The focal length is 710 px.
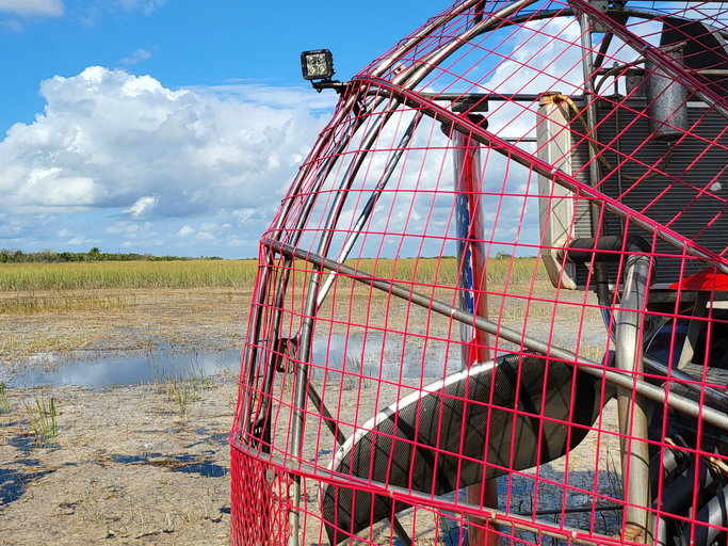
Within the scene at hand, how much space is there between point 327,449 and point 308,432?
31 centimetres

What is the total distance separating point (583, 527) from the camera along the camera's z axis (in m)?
3.36

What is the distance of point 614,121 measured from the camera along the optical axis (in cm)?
289

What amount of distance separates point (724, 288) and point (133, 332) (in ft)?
31.1

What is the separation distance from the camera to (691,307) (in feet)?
8.26

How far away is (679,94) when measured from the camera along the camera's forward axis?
2.70m

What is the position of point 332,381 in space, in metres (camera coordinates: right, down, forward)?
(-0.30, 1.01, 6.60)

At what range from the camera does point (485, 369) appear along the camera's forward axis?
75.0 inches

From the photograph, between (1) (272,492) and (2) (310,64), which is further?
(2) (310,64)

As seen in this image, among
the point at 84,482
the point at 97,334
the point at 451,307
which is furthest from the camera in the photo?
the point at 97,334

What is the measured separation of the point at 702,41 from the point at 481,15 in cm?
160

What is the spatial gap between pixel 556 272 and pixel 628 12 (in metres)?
1.40

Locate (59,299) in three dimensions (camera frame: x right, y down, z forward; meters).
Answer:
(-6.80, 0.58, 15.68)

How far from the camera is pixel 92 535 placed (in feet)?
10.7

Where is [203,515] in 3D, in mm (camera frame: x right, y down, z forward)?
(-795, 1198, 3478)

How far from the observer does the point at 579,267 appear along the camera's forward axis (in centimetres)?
276

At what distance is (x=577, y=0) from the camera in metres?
2.25

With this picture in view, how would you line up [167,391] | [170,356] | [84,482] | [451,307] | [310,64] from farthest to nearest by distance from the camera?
1. [170,356]
2. [167,391]
3. [84,482]
4. [310,64]
5. [451,307]

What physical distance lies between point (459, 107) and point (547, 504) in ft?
6.71

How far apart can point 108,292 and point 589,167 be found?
16725mm

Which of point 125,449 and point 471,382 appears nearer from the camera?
point 471,382

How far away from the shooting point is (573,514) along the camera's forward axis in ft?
11.4

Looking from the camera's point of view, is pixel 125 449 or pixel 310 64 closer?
pixel 310 64
